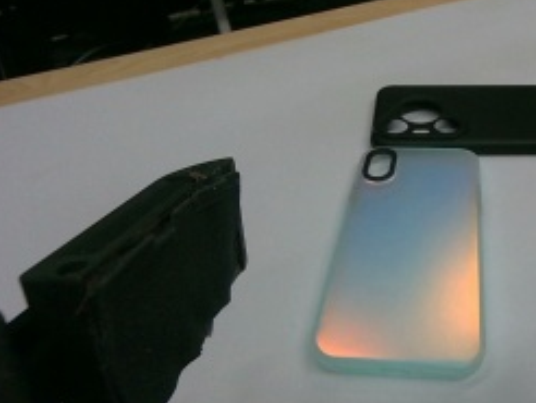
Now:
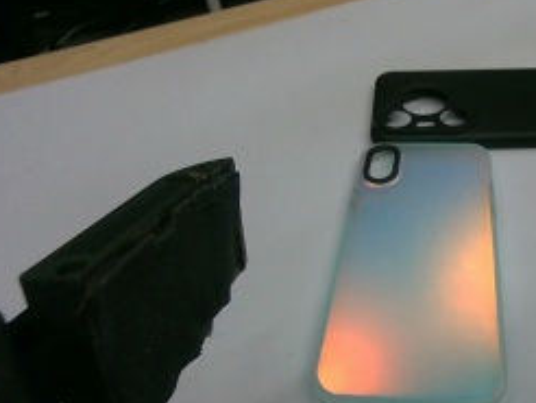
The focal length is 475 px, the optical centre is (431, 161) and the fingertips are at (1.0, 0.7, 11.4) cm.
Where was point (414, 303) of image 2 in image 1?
[405, 282]
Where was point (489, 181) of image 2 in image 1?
[477, 181]
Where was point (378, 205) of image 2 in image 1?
[375, 200]
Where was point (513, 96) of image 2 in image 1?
[502, 109]
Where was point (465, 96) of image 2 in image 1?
[458, 108]
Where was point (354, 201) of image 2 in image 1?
[353, 197]
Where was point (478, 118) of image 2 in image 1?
[469, 127]
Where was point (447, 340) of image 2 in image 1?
[433, 313]
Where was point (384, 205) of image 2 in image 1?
[381, 201]
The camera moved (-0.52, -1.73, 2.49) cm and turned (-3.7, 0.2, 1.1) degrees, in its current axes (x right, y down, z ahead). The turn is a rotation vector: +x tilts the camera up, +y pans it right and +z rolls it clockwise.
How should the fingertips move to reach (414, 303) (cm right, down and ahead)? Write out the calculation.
Match in image 1: (405, 282)
Lens distortion: small
Without the rotation = (405, 282) rotated by (3.7, -0.2, -1.1) degrees = (406, 250)
Shift in y = 250 − 303 = -53 px
Pixels from centre = 250 − 161 = 89 px
Depth = (focal length × move down − pixels from centre × move ahead) ÷ shift = (475 × (-1.73) − 89 × 2.49) ÷ (-53) = (-821.75 − 221.61) ÷ (-53) = -1043.36 ÷ (-53) = 19.7 cm
Right of the camera = (x − centre x) × depth ÷ focal length = (414 − 431) × 19.7 ÷ 475 = -0.7 cm
Down from the camera = (y − centre y) × depth ÷ focal length = (303 − 161) × 19.7 ÷ 475 = 5.9 cm
Offset = (right, down, depth) − fingertips = (-0.7, 5.9, 19.7) − (1.0, 0.7, 11.4) = (-1.7, 5.2, 8.3) cm
Between the fingers? no
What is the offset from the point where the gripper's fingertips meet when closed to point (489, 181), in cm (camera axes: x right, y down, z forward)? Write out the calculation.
Match in image 1: (477, 181)
Lens distortion: small
Without the rotation = (477, 181) rotated by (3.7, -0.2, -1.1) degrees = (475, 149)
Shift in y = 149 − 181 = -32 px
Pixels from centre = 149 − 161 = -12 px
Depth = (focal length × move down − pixels from centre × move ahead) ÷ shift = (475 × (-1.73) − (-12) × 2.49) ÷ (-32) = (-821.75 − (-29.88)) ÷ (-32) = -791.87 ÷ (-32) = 24.7 cm
Right of the camera = (x − centre x) × depth ÷ focal length = (489 − 431) × 24.7 ÷ 475 = 3.0 cm
Down from the camera = (y − centre y) × depth ÷ focal length = (181 − 161) × 24.7 ÷ 475 = 1.0 cm
Offset = (right, down, depth) − fingertips = (3.0, 1.0, 24.7) − (1.0, 0.7, 11.4) = (2.0, 0.3, 13.3) cm
Between the fingers? no
